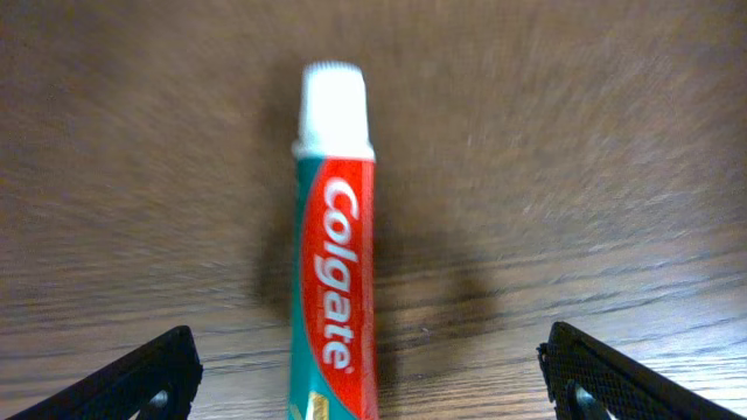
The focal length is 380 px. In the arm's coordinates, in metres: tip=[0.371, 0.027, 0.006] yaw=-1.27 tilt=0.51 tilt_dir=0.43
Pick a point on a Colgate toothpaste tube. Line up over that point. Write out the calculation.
Colgate toothpaste tube: pixel (333, 349)
Where the gripper would land: (370, 344)
Gap right in the picture: about -0.009 m
Gap up in the picture: about 0.000 m
Picture right, in the arm's axes = (cos(yaw), sin(yaw)) = (cos(-1.27), sin(-1.27)) = (0.296, -0.955)
Picture up, in the arm's axes = (-sin(yaw), cos(yaw)) = (0.955, 0.296)
Move = gap right * picture right + gap up * picture up = -0.009 * (0.296, -0.955) + 0.000 * (0.955, 0.296) = (-0.003, 0.009) m
Goal = tip + move = (0.371, 0.027) + (-0.003, 0.009) = (0.368, 0.036) m
Distance to move = sqrt((-0.003)^2 + 0.009^2) = 0.009 m
Lined up before moving (within 0.02 m)? 0.009 < 0.02, so yes
